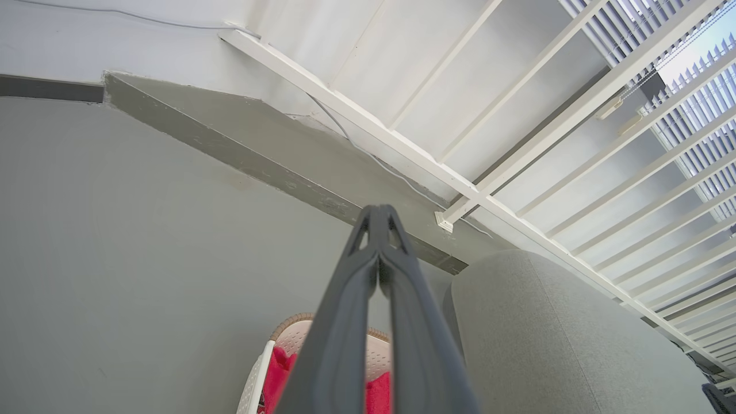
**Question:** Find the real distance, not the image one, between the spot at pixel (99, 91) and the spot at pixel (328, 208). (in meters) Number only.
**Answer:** 0.57

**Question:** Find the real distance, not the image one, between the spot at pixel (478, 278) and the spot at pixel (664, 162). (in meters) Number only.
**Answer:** 0.76

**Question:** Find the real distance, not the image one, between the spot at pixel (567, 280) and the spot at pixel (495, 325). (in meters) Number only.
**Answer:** 0.20

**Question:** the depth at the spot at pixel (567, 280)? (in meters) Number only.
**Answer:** 0.61

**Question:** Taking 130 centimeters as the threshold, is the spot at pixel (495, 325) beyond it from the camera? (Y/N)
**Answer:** N.

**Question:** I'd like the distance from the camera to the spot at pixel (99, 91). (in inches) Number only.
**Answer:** 23

